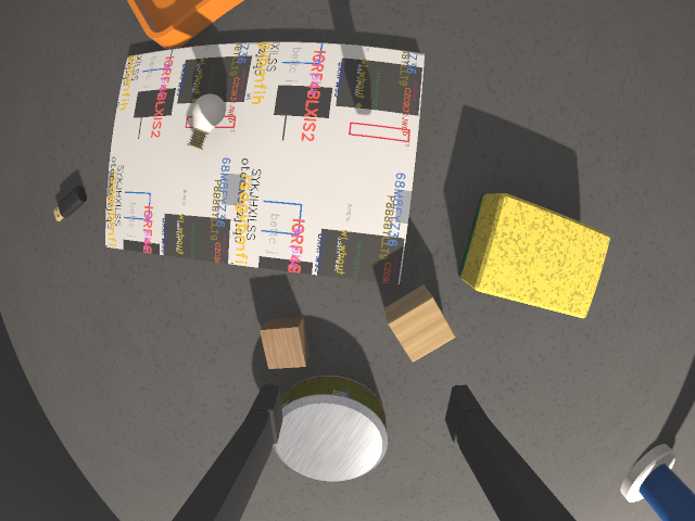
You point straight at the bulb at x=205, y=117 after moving 95 mm to the left and 130 mm up.
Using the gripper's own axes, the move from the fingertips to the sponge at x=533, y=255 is 104 mm to the right, 48 mm up and 65 mm forward.
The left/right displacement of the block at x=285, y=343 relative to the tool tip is 49 mm to the left.
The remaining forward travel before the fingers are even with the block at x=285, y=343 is 81 mm.
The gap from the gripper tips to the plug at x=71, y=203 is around 276 mm.
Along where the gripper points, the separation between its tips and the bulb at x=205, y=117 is 90 mm.
